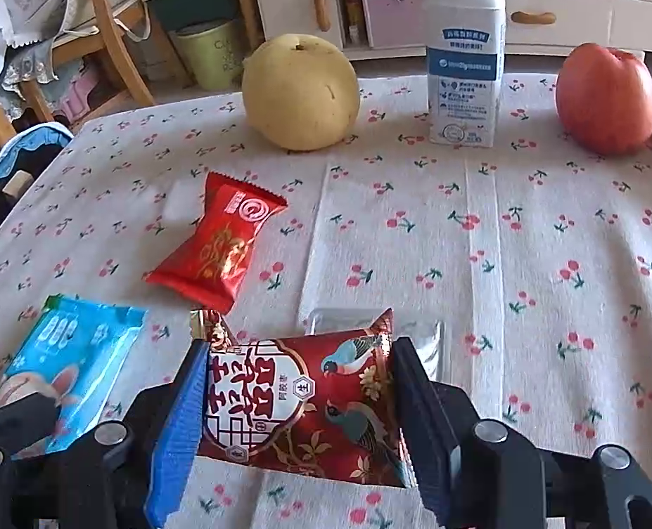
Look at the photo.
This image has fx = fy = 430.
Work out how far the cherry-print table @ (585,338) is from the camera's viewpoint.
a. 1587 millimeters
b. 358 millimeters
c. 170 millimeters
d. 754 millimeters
c
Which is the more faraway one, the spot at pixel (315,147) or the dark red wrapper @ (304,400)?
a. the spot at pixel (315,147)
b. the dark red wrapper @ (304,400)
a
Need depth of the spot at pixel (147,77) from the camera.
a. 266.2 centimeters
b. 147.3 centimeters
b
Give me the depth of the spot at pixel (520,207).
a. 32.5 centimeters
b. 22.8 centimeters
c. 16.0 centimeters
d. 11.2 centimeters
b
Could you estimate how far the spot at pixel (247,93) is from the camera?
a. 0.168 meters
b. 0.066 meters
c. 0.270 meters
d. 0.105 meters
c
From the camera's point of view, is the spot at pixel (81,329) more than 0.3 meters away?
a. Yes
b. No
b
